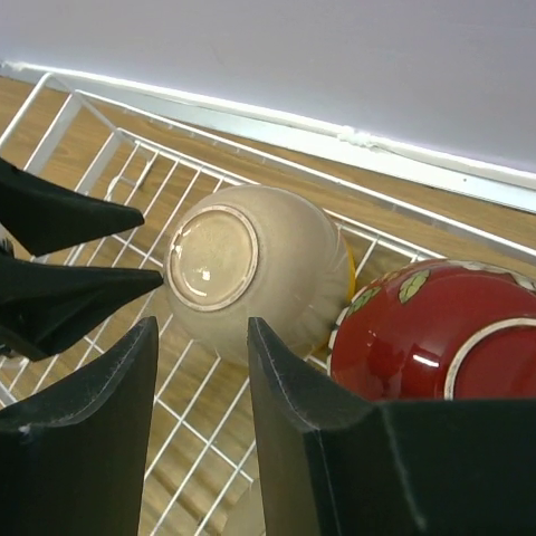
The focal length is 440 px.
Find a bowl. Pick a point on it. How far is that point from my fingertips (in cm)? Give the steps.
Where the fingertips would meet: pixel (201, 328), depth ≈ 14.9 cm
Bowl: pixel (255, 250), depth ≈ 22.3 cm
Forward = object depth − fingertip depth = 22.3 − 14.9 = 7.4 cm
Right of the fingertips ≈ 2.4 cm
Down from the fingertips ≈ -3.0 cm
Straight-line distance = √(forward² + right² + down²) = √(7.4² + 2.4² + (-3.0)²) = 8.3 cm
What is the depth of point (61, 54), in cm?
55.6
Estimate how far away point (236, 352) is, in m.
0.24
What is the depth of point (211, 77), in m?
0.41
